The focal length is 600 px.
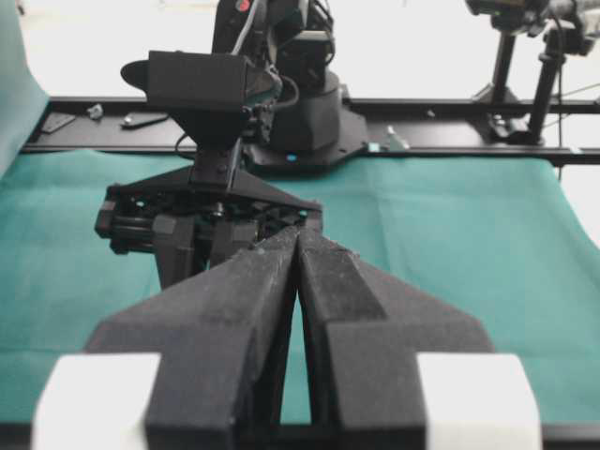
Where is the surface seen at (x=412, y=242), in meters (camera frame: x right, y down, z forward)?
(0.118, 0.020, 0.568)

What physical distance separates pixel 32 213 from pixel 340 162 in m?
0.329

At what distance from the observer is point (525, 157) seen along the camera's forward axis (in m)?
0.696

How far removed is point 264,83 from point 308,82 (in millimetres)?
305

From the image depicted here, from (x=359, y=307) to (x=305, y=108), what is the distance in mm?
590

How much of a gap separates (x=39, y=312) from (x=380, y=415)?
1.583 ft

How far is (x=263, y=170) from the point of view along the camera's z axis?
2.163ft

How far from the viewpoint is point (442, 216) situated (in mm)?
603

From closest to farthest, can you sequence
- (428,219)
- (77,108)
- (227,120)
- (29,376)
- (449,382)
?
1. (449,382)
2. (227,120)
3. (29,376)
4. (428,219)
5. (77,108)

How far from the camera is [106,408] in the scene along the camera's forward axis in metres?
0.050

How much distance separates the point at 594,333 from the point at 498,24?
1.216ft

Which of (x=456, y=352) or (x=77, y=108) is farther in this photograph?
(x=77, y=108)

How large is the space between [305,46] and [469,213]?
9.39 inches

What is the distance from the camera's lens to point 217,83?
0.297 m

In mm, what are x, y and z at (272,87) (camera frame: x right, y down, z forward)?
(-10, -78, 348)

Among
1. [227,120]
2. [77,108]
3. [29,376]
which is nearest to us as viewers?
[227,120]

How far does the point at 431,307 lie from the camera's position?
0.217 ft

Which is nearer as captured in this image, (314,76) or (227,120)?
(227,120)

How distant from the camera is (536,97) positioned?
0.751m

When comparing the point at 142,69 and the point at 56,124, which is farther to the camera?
the point at 56,124

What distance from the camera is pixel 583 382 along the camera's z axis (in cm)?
44.9

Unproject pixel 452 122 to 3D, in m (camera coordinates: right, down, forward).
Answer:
(0.214, -0.130, 0.782)

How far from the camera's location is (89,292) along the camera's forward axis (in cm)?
50.3
